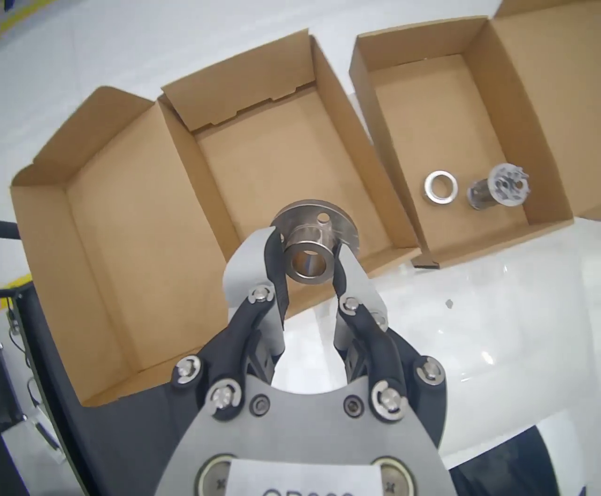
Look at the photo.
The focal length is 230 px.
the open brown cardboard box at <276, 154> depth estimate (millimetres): 326
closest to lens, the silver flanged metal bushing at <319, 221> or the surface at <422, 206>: silver flanged metal bushing at <319, 221>
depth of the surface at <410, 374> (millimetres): 72
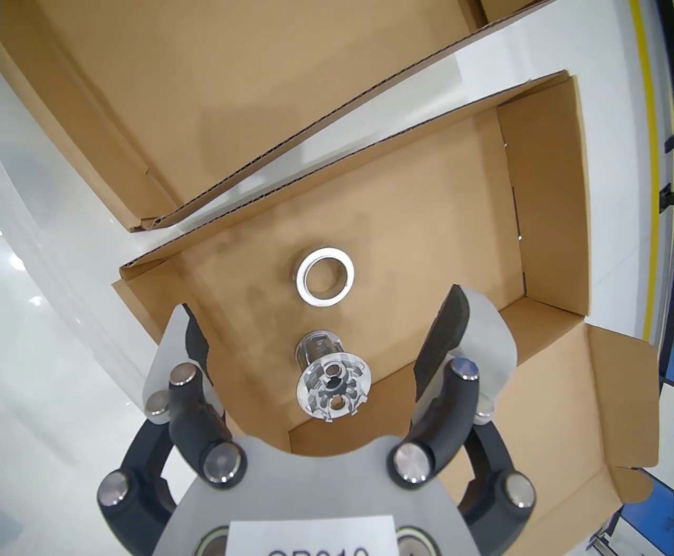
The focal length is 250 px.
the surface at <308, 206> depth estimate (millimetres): 196
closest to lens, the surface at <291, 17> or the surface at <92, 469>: surface at <291, 17>
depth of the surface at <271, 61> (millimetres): 166
